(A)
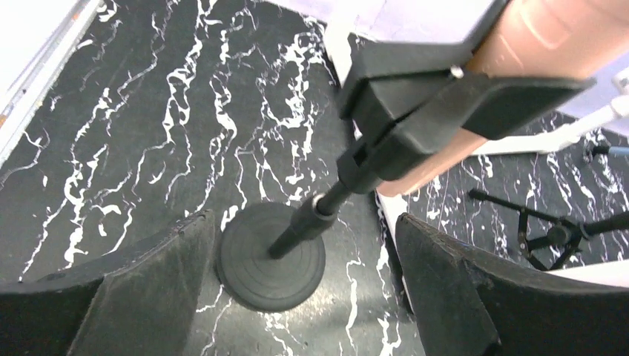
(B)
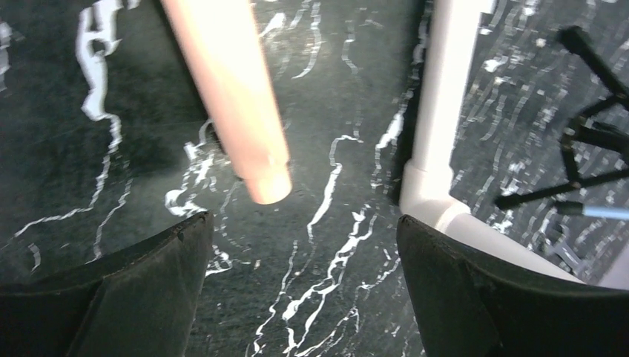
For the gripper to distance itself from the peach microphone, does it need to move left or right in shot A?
left
